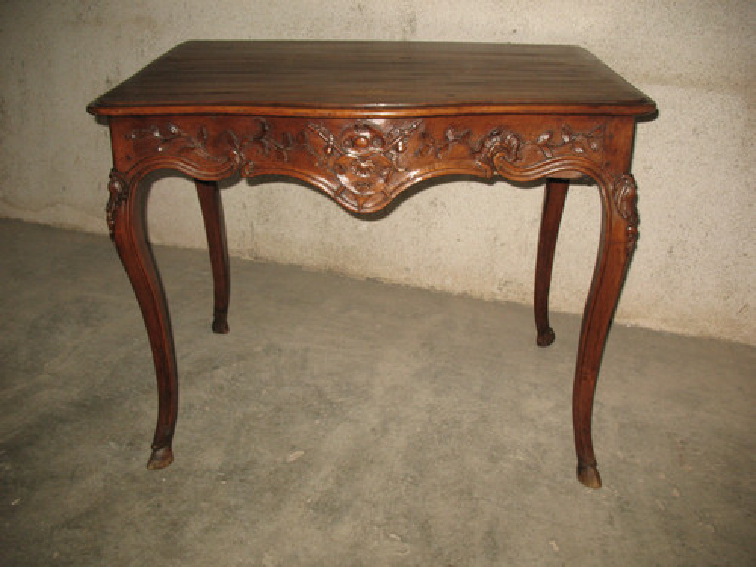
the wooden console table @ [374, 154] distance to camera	1.36 m
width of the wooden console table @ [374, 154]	0.86 m
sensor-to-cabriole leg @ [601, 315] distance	1.47 m
